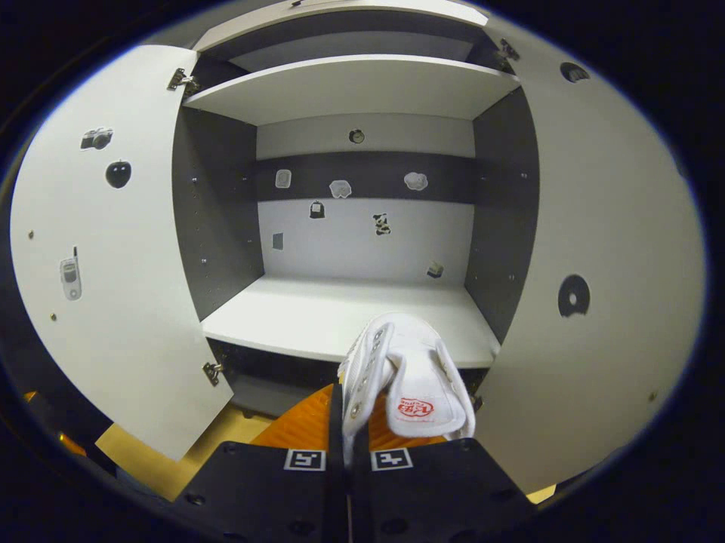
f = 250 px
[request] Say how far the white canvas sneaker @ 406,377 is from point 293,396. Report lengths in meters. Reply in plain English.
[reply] approx 0.407 m
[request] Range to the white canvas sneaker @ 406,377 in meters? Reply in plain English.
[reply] That's 0.123 m.
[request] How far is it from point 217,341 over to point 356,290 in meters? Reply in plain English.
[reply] About 0.305 m apart.
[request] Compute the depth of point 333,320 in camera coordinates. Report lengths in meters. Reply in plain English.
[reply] Depth: 0.393 m.
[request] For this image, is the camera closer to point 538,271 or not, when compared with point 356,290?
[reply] yes
